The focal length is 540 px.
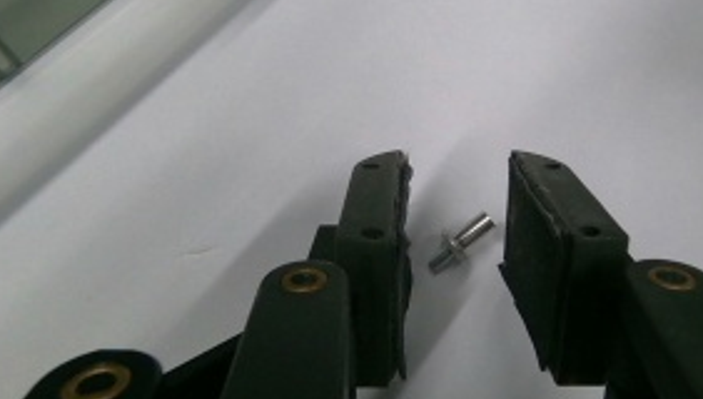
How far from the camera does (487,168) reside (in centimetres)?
12.9

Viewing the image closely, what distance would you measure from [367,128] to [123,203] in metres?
0.054

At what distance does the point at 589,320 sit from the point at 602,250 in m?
0.011

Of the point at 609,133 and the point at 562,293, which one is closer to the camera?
the point at 562,293

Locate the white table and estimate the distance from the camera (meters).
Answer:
[669,63], 0.144 meters

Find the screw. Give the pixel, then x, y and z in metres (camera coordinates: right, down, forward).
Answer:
(459,240), at (0.025, 0.009, 0.122)

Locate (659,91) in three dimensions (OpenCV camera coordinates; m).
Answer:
(0.086, -0.030, 0.141)

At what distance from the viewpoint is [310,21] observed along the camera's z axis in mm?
134

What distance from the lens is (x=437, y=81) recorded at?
13.4cm

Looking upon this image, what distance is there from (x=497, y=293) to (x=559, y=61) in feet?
0.216

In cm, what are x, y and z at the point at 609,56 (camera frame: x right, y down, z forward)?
(7.2, -4.0, 14.2)

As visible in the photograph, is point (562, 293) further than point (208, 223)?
No

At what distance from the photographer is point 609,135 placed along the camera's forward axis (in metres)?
0.135

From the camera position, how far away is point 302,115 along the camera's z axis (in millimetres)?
127

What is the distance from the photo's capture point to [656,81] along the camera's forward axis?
14.1 cm

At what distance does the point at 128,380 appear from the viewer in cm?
6.2

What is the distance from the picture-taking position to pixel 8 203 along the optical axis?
0.115 meters

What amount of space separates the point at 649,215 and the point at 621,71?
0.041 meters

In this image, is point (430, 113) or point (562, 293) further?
point (430, 113)
